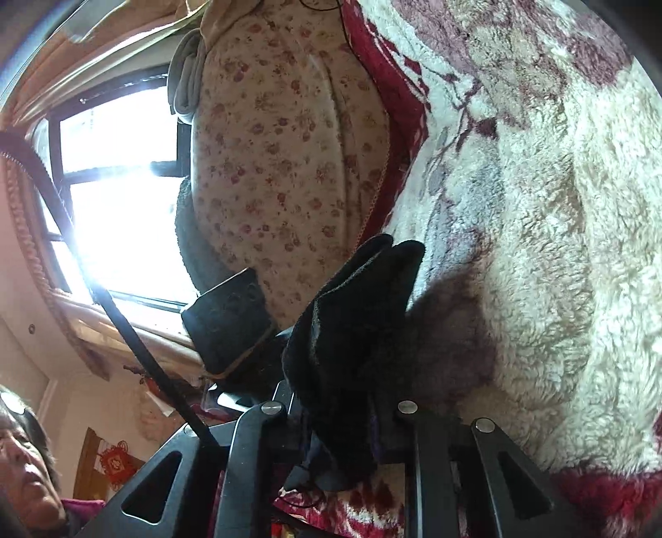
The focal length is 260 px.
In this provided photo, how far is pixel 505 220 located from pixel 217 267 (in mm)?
792

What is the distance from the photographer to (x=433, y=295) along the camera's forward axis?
0.470ft

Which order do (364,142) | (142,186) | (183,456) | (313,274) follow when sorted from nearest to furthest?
(183,456) → (364,142) → (313,274) → (142,186)

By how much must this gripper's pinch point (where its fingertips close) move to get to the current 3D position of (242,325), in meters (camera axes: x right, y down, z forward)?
(-0.081, -0.009, 0.083)

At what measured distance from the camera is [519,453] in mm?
48

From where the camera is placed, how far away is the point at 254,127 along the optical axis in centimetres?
45.7

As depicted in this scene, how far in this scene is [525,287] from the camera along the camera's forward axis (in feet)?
0.248

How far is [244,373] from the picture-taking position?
20.1 cm

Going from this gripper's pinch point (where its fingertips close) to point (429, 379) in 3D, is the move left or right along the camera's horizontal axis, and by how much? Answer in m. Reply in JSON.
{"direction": "right", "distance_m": 0.051}

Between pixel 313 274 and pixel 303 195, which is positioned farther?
pixel 313 274

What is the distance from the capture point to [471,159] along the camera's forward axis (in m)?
0.127

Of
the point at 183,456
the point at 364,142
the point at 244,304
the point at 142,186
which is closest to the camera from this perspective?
the point at 183,456

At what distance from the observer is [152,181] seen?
41.81 inches

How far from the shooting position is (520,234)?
0.083 m

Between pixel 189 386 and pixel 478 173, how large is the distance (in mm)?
1779

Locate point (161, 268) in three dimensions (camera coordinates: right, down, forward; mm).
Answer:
(-1158, -171, 1431)

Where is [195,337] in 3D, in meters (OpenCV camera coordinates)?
(-0.111, 0.034, 0.181)

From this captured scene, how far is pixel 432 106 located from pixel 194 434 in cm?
31.6

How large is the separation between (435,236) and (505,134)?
8.3 centimetres

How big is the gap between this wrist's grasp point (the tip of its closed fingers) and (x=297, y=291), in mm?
531

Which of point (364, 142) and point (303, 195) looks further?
point (303, 195)

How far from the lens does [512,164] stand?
9.1 centimetres

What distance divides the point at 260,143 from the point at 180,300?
1442 millimetres

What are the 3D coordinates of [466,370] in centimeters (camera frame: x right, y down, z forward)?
(5.9, 3.4, 9.9)

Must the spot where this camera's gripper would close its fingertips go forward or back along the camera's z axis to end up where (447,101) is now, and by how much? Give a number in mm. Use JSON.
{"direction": "forward", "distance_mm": 34}

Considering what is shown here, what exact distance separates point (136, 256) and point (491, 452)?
199.7cm

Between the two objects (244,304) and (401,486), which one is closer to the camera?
(401,486)
